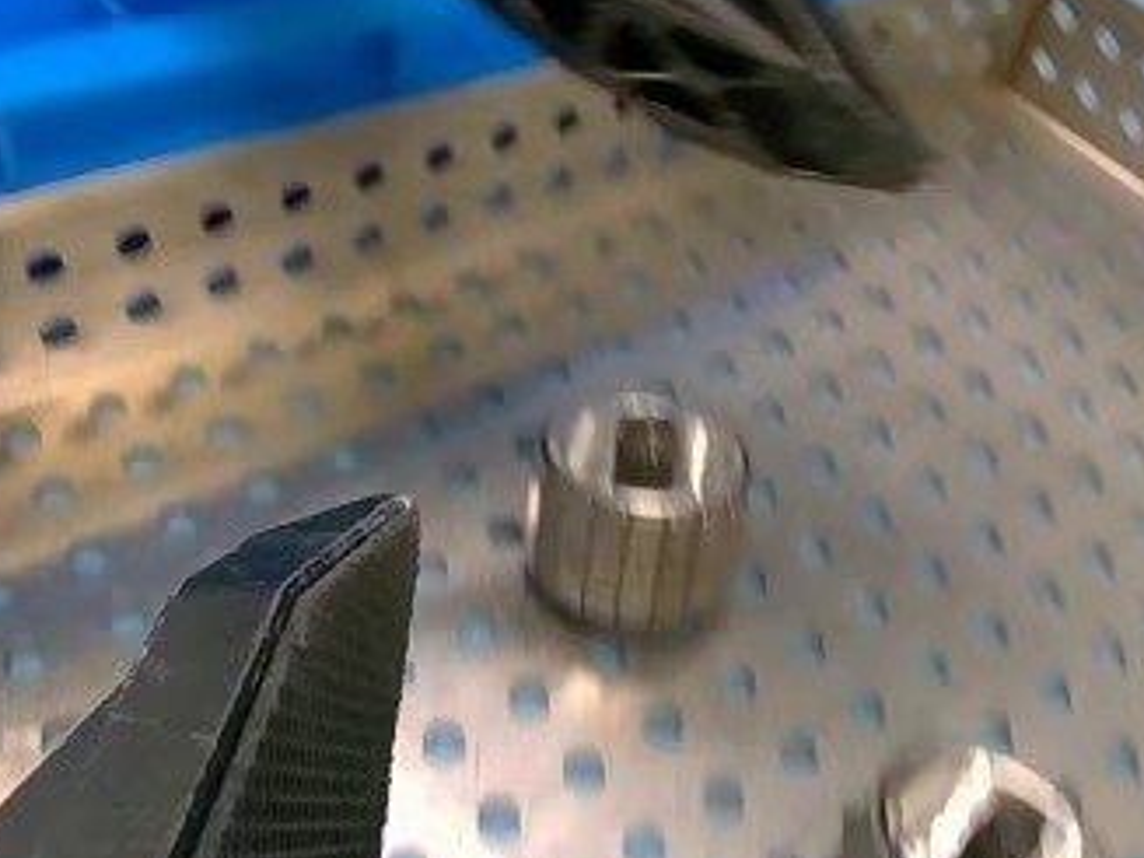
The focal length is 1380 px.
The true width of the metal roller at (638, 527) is 0.034 metres.
